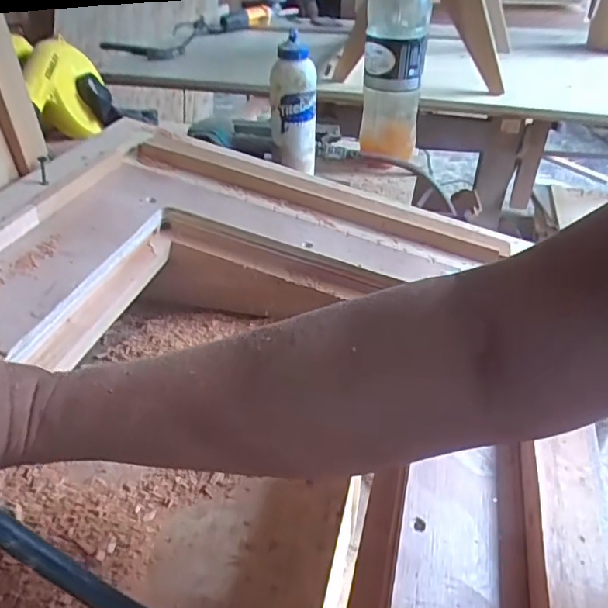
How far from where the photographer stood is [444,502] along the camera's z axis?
0.33 meters

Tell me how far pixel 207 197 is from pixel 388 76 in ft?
1.27

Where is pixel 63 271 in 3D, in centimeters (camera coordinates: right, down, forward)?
(-18.8, -2.6, 42.0)

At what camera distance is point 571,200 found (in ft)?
7.91

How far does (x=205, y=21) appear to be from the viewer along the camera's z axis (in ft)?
6.93

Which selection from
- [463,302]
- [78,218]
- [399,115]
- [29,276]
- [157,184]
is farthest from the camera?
[399,115]

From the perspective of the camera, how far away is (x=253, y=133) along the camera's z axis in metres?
0.90

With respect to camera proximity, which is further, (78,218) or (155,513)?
(78,218)

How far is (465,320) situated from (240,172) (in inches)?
13.97

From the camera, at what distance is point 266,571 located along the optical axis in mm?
362

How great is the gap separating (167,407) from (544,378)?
0.603 feet

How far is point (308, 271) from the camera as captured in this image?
0.52m

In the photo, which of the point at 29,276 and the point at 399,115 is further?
the point at 399,115

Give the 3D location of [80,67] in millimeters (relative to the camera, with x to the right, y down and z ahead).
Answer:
(-380, -401, 912)

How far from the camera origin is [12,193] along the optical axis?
1.489 ft

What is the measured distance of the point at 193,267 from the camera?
535mm

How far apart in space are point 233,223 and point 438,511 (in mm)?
314

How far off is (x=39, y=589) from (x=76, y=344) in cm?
16.3

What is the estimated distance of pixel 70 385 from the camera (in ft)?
0.89

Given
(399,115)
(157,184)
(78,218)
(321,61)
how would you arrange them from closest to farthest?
(78,218) → (157,184) → (399,115) → (321,61)

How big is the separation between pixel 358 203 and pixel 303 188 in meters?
0.06

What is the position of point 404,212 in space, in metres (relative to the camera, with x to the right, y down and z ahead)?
(0.106, -0.096, 0.565)

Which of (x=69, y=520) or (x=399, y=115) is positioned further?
(x=399, y=115)
